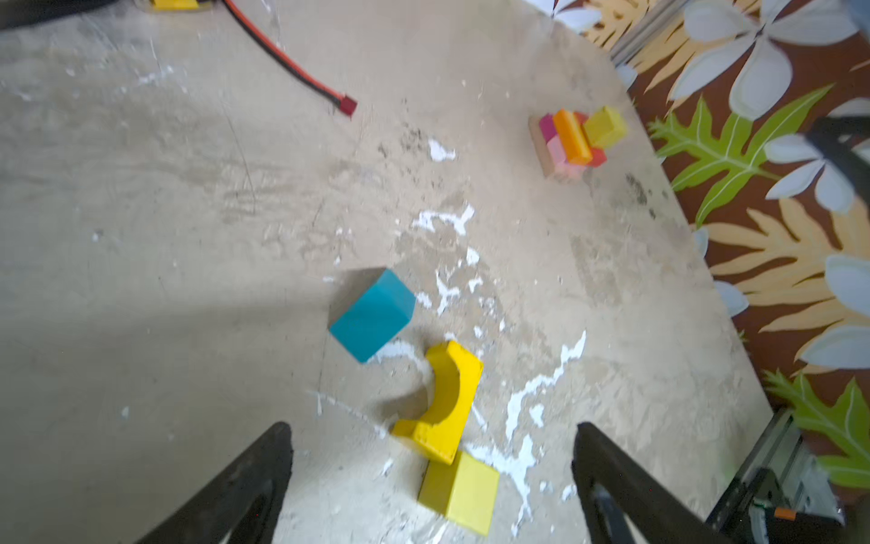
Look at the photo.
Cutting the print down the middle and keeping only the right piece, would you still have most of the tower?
yes

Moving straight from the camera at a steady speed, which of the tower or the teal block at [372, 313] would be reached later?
the tower

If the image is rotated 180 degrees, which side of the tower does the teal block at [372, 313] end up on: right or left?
right

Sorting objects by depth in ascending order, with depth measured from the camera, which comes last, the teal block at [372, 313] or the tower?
the tower

